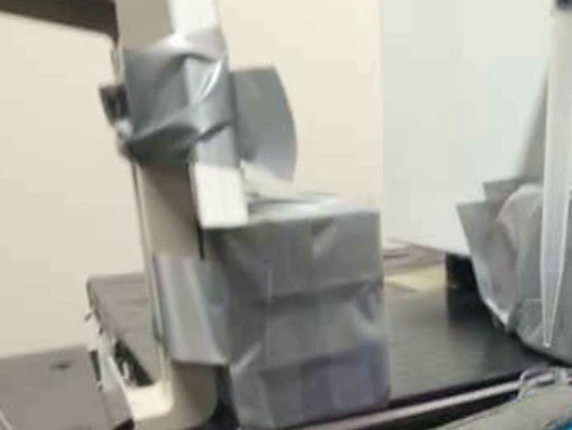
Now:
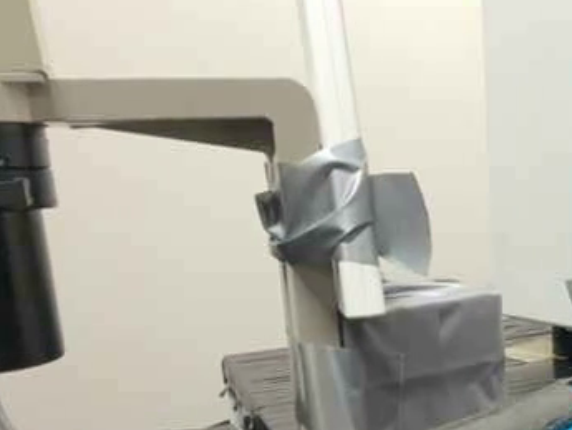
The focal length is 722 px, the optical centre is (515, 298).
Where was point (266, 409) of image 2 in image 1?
[131, 332]
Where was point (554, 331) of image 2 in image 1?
[447, 259]
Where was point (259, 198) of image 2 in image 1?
[104, 90]
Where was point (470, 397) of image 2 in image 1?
[345, 318]
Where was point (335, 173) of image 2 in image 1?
[189, 64]
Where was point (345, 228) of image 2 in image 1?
[201, 127]
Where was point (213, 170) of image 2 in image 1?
[72, 71]
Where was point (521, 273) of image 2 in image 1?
[413, 197]
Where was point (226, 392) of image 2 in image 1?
[91, 316]
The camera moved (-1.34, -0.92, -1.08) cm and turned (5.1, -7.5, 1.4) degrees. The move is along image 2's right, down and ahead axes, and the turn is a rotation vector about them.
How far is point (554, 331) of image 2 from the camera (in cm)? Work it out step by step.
In image 1: (447, 259)
Lens distortion: small
With the camera's turn undone = (447, 259) rotated by (-5.1, 7.5, -1.4) degrees = (542, 324)
Parallax in x = 542 - 554 = -12 px
Pixels from centre = 542 - 515 = 27 px
Depth = (focal length * move right - pixels from centre * move ahead) / parallax = (722 * (-1.34) - 27 * (-1.08)) / (-12) = (-967.48 - (-29.16)) / (-12) = -938.32 / (-12) = 78.2 cm
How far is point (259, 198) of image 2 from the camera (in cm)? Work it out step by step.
In image 1: (104, 90)
Lens distortion: too large to triangulate
Depth ≈ 39.0 cm
